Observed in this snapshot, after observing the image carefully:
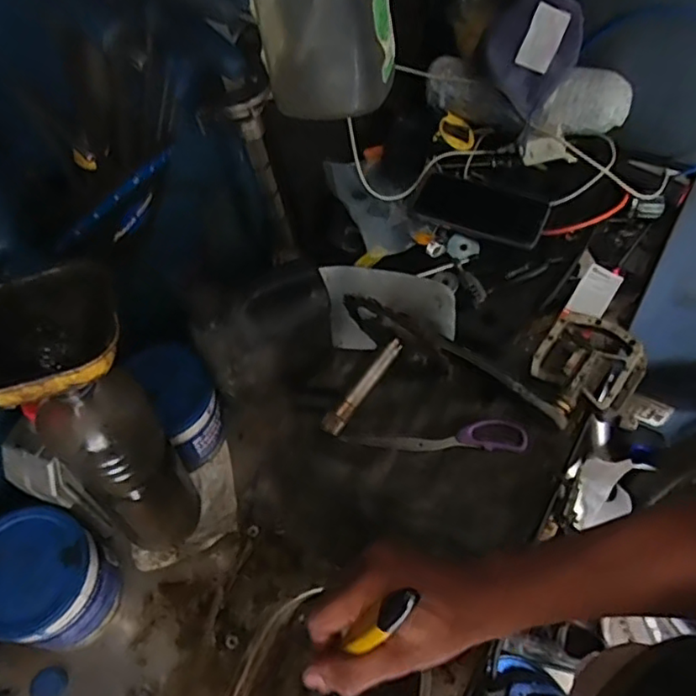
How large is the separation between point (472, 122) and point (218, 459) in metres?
0.54

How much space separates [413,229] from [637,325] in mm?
524

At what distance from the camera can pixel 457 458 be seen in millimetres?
620

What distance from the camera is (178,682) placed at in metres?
0.53

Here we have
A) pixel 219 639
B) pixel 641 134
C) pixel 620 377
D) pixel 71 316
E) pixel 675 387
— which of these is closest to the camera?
pixel 71 316

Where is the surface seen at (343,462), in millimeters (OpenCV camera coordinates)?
(-5, 118, 619)

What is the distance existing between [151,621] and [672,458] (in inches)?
34.52

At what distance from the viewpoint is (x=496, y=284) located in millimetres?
663

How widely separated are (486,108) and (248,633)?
0.67 metres

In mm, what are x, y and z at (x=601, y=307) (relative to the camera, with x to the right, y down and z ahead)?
(293, -47, 699)

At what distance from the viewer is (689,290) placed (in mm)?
935

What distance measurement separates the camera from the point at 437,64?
785mm

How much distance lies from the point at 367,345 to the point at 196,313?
0.23m

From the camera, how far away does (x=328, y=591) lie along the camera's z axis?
55.6 cm

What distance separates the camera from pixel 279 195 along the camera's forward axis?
632 mm

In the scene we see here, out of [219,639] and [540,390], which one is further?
[540,390]

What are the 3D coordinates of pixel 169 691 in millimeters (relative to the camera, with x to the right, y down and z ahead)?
(-156, 300, 527)

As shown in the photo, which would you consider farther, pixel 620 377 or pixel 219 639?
pixel 620 377

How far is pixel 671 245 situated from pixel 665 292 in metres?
0.09

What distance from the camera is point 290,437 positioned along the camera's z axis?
25.14 inches

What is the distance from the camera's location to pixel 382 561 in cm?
41.1

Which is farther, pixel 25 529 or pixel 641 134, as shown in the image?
pixel 641 134

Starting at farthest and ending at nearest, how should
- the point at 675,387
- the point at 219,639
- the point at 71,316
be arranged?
the point at 675,387
the point at 219,639
the point at 71,316
